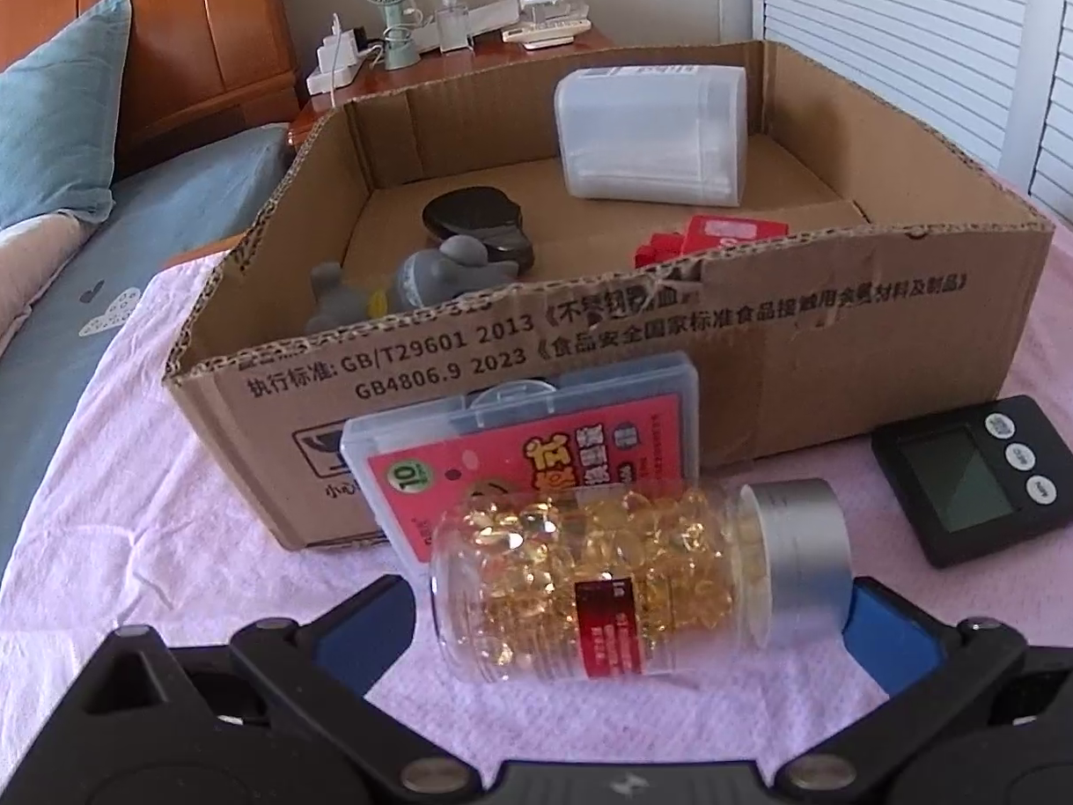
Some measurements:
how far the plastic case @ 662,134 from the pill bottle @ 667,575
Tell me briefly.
About 0.208 m, straight-line.
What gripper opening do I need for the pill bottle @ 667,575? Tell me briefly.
Roughly 0.039 m.
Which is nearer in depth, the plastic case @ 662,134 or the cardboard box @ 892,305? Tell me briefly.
the cardboard box
